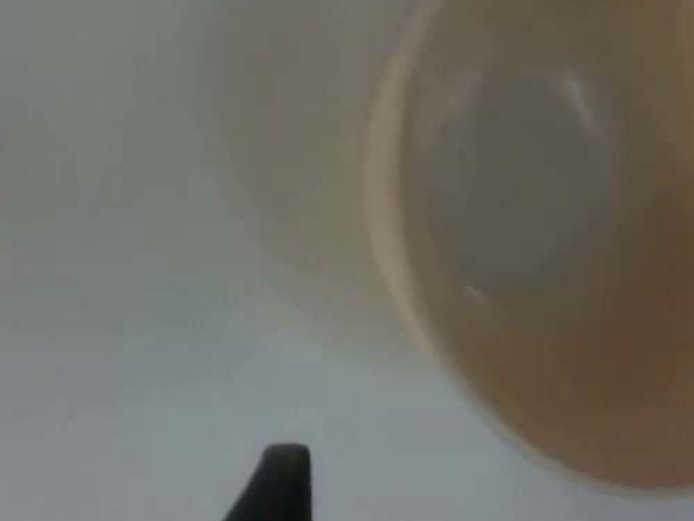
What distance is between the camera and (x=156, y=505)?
22.0 cm

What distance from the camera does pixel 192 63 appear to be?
220mm

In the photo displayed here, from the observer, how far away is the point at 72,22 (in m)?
0.209

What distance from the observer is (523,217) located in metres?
0.259

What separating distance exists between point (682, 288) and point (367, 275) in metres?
0.099

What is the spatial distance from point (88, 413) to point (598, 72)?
180mm

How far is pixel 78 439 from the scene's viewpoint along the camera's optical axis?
212 millimetres

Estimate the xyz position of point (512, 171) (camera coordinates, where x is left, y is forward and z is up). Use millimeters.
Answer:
(-50, 257, 27)

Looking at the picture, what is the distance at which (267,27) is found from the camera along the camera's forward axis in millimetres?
228

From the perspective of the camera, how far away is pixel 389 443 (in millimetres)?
245

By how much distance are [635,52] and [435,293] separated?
95mm

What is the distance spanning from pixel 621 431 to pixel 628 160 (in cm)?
9.1

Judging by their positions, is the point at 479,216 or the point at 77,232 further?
the point at 479,216

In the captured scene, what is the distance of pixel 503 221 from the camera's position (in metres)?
0.257

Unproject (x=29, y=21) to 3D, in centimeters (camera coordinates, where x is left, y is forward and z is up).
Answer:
(7.6, 20.6, 5.8)

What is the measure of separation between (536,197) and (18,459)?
16.2 centimetres

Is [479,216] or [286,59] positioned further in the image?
[479,216]

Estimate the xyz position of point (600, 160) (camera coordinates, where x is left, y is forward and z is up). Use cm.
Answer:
(-7.9, 26.9, 3.1)

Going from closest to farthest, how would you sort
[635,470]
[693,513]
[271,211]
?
[635,470] < [271,211] < [693,513]

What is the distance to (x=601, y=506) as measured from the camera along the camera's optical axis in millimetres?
274

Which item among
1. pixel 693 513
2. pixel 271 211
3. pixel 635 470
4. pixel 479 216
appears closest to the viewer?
pixel 635 470

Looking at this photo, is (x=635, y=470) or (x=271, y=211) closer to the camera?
(x=635, y=470)

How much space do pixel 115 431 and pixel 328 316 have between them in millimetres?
64
